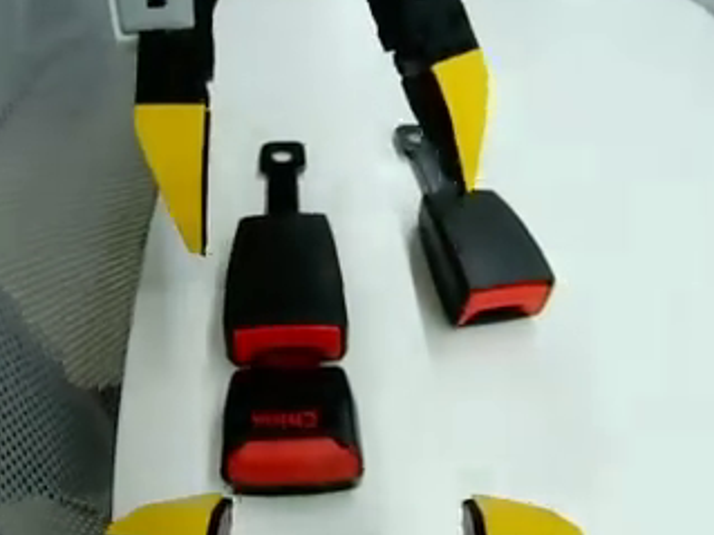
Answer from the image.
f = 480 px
[request] Report the depth value at point x=186, y=7.
(A) 0.11 m
(B) 0.20 m
[reply] A
[request] Report the depth value at point x=674, y=361.
(A) 0.22 m
(B) 0.10 m
[reply] A
[request] Report the depth value at point x=692, y=77.
(A) 0.78 m
(B) 0.49 m
[reply] B
